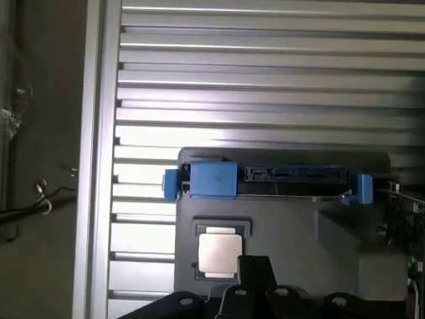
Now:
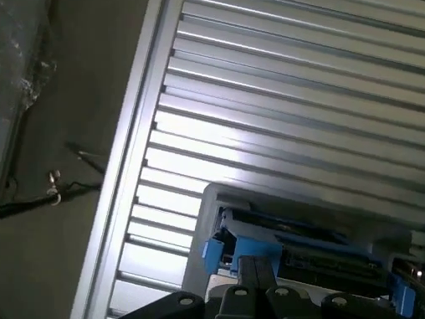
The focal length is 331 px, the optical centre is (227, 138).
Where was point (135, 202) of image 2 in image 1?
[115, 181]
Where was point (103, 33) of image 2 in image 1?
[73, 50]
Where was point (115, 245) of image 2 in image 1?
[103, 227]
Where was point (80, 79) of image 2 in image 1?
[59, 99]
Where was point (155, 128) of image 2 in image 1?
[119, 106]
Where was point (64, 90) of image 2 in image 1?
[46, 113]
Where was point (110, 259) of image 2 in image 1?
[101, 242]
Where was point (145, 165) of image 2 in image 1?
[117, 143]
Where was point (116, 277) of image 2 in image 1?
[110, 259]
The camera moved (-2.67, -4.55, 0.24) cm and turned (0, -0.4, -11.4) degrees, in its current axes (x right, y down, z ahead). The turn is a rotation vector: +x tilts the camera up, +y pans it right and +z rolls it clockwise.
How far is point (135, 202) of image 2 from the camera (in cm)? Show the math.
In image 1: (115, 181)
Lens distortion: small
Corrected for the turn = (115, 181) rotated by (0, 0.4, 11.4) degrees = (111, 158)
Disparity in y = 158 - 202 = -44 px
Pixels from centre = 158 - 138 = 20 px
Depth = (focal length * move down - pixels from centre * move ahead) / disparity = (331 * (-4.55) - 20 * 0.24) / (-44) = (-1506.05 - 4.8) / (-44) = -1510.85 / (-44) = 34.3 cm
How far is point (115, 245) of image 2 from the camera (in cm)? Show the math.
In image 1: (103, 227)
Lens distortion: small
Corrected for the turn = (103, 227) rotated by (0, 0.4, 11.4) degrees = (91, 201)
Disparity in y = 201 - 245 = -44 px
Pixels from centre = 201 - 138 = 63 px
Depth = (focal length * move down - pixels from centre * move ahead) / disparity = (331 * (-4.55) - 63 * 0.24) / (-44) = (-1506.05 - 15.12) / (-44) = -1521.17 / (-44) = 34.6 cm
